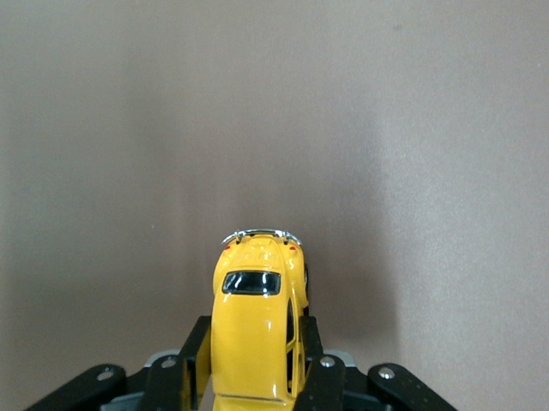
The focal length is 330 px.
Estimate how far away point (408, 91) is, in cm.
16.7
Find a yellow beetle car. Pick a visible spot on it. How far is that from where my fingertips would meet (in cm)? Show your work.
Where the fingertips would meet: pixel (256, 334), depth ≈ 16.4 cm
Yellow beetle car: pixel (260, 274), depth ≈ 13.7 cm
Ahead = object depth − fingertip depth = 13.7 − 16.4 = -2.7 cm
Right of the fingertips ≈ 0.3 cm
Down from the fingertips ≈ -3.5 cm
Distance = √(ahead² + right² + down²) = √((-2.7)² + 0.3² + (-3.5)²) = 4.4 cm
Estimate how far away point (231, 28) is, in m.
0.19
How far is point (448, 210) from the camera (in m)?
0.16
